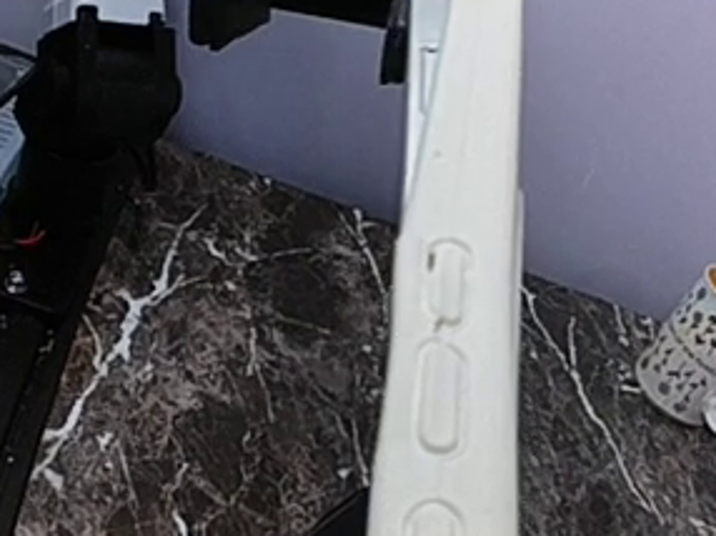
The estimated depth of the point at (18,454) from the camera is 40.9cm.
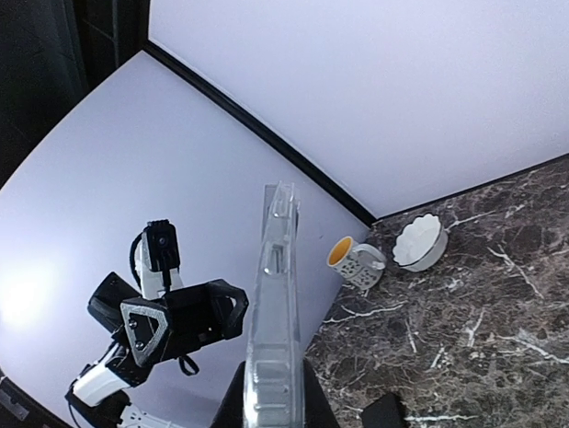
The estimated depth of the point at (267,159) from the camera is 93.8cm.
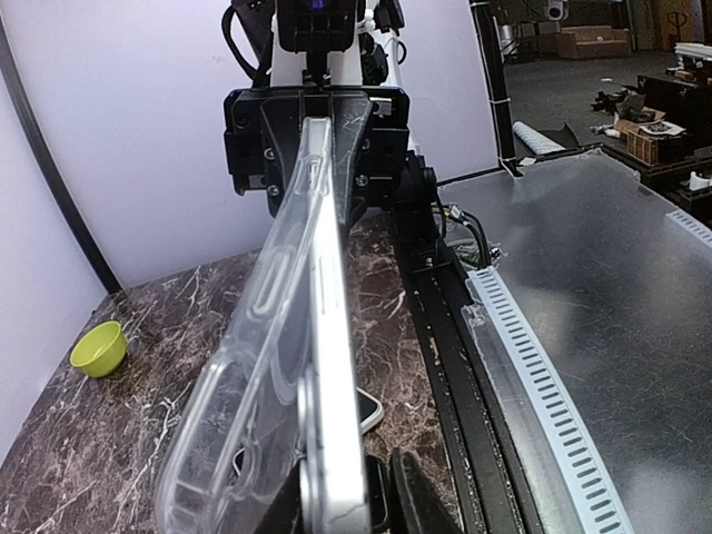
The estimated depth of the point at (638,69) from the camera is 393.8cm.
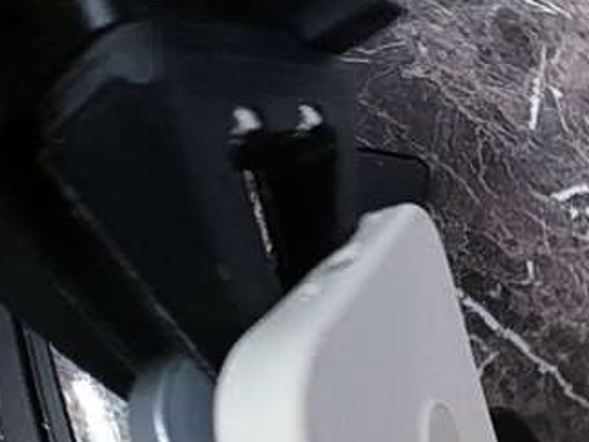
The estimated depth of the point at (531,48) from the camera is 42.0cm.
